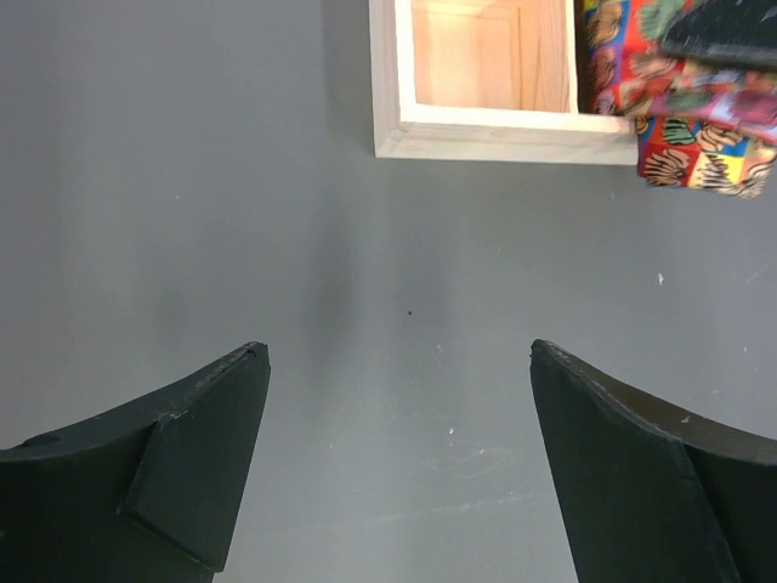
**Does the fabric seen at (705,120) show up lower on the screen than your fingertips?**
no

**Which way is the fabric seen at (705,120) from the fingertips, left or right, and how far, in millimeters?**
right: 120 mm

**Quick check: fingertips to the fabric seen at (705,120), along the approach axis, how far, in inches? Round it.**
4 in

